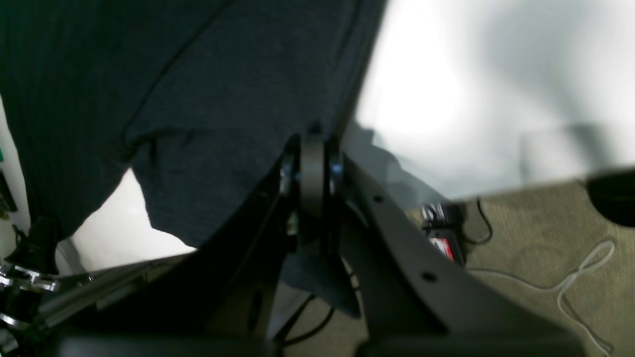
Operator: camera to pixel x=629, y=341 distance pls
Robot: 0.682 meters.
Operator: distance from camera to pixel x=534, y=263?
Robot: 0.746 meters.
Operator: What depth would a depth sensor at the camera report for pixel x=555, y=210?
Robot: 0.679 meters.
